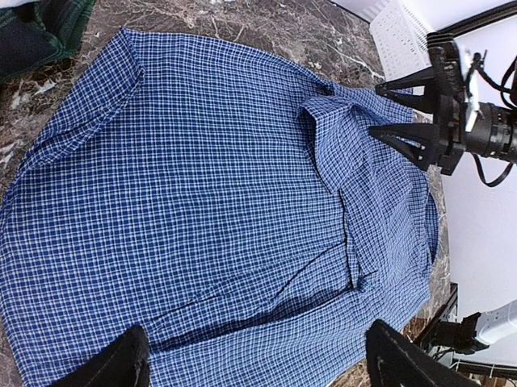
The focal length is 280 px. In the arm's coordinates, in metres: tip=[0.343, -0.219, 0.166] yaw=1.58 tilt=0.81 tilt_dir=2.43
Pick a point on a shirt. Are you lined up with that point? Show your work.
Shirt: at (202, 185)
Going straight down, the gripper lands at: (155, 283)
Error right in the image: about 0.043 m
Error up in the image: about 0.088 m
Image right, in the arm's axes = (cos(yaw), sin(yaw)) = (cos(1.58), sin(1.58)) = (-0.009, 1.000)
Image up, in the arm's axes = (-sin(yaw), cos(yaw)) = (-1.000, -0.009)
Move = error right * image right + error up * image up = 0.043 * (-0.009, 1.000) + 0.088 * (-1.000, -0.009) = (-0.088, 0.042) m
Target = tip + move = (0.343, -0.219) + (-0.088, 0.042) = (0.255, -0.177) m
Length of the move = sqrt((-0.088)^2 + 0.042^2) = 0.098 m
Lined up (within 0.02 m)? 0.098 >= 0.02, so no
